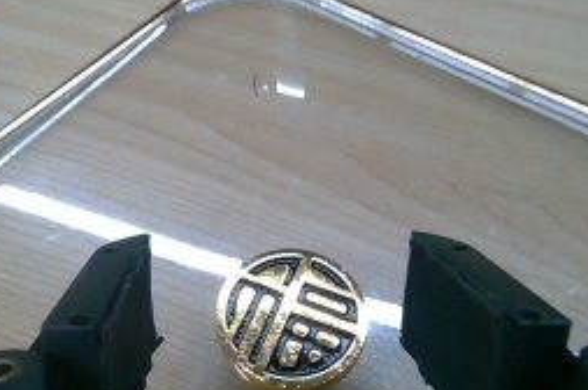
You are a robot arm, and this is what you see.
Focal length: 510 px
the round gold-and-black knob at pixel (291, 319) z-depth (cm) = 10.9
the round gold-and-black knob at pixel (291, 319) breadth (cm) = 3.2
